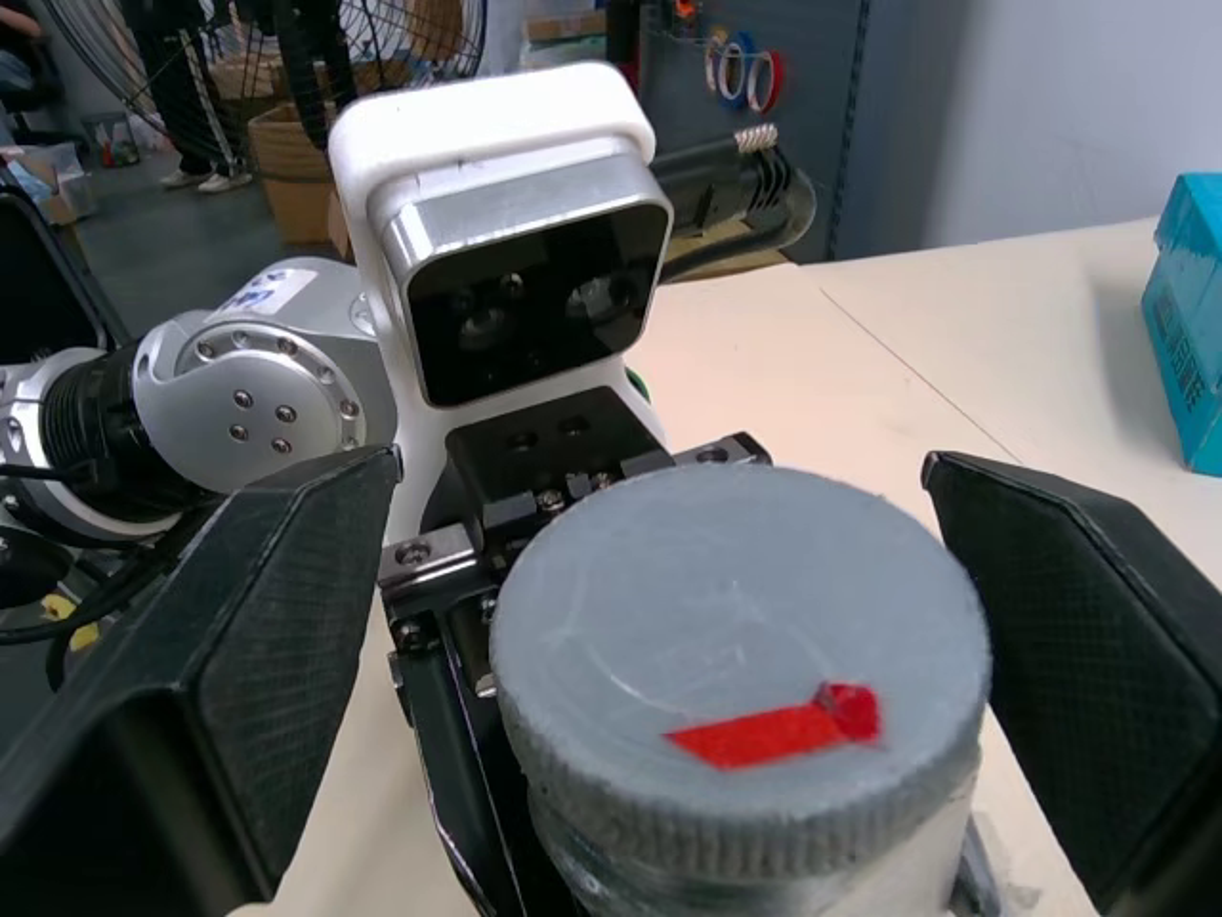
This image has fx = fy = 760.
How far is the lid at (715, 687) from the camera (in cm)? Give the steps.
Real size ≈ 4.2 cm
Endpoints: (497, 687), (990, 687)
Size in pixels = 990 - 497 = 493 px
Distance from the camera = focal length · real size / size in pixels = 760 · 4.2 / 493 = 6.5 cm
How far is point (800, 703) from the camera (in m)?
0.062
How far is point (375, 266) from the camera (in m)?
0.108
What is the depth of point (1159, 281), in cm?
48.9
